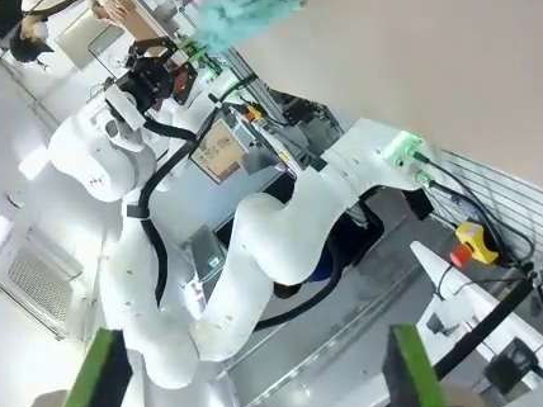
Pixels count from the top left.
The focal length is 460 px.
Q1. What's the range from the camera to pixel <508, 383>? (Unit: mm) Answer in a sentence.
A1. The camera sees pixel <508, 383> at a depth of 779 millimeters.

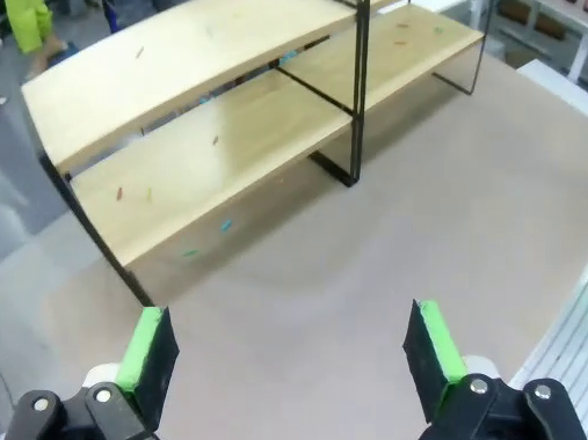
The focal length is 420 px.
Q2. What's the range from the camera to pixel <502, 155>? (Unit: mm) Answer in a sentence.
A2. The camera sees pixel <502, 155> at a depth of 777 millimeters.

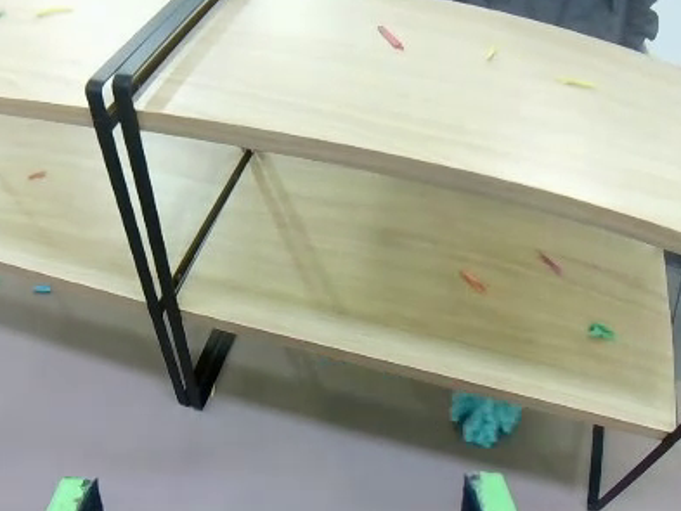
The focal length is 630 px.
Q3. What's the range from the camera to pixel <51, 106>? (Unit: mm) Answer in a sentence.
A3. The camera sees pixel <51, 106> at a depth of 335 millimeters.

